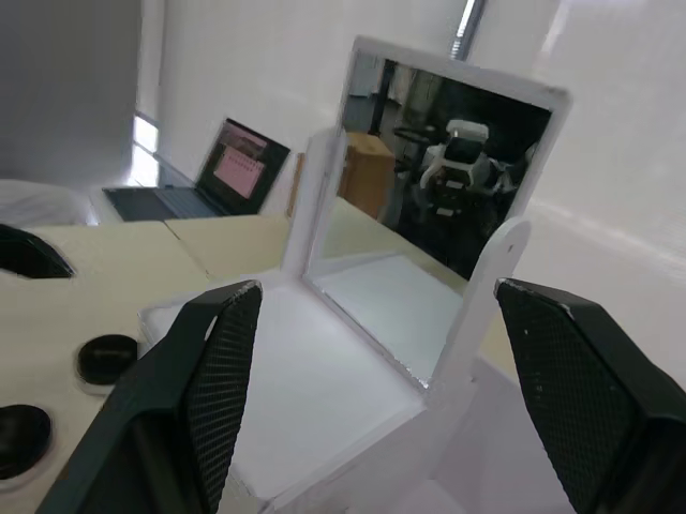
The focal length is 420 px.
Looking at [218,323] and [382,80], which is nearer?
[218,323]

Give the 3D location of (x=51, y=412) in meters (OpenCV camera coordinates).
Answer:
(-0.226, 0.124, 0.325)

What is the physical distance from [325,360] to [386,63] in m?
0.19

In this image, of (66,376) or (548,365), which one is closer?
(548,365)

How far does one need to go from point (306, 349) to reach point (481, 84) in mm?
193

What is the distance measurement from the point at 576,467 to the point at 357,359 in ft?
0.72

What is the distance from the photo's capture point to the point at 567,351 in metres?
0.07

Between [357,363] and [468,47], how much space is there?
28.61 inches

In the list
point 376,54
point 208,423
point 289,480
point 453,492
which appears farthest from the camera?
point 453,492

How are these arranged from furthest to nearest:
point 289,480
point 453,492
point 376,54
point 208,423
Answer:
point 453,492, point 376,54, point 289,480, point 208,423

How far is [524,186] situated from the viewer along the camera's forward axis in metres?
0.20

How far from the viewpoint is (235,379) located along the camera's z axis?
8.1 cm

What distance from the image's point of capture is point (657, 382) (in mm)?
61

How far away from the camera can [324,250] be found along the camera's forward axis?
1.074 ft

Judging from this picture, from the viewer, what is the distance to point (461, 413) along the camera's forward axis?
0.30 meters

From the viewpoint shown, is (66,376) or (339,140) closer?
(339,140)

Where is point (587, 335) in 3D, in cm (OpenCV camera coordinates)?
(4.1, 1.4, 7.0)

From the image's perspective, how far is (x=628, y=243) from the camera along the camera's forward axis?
65.0cm

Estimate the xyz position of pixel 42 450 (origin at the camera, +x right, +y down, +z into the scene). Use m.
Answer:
(-0.208, 0.136, 0.289)

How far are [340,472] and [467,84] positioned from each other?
212 millimetres

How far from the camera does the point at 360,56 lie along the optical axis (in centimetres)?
26.8

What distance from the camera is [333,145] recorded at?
294mm

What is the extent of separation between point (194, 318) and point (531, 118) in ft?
0.62
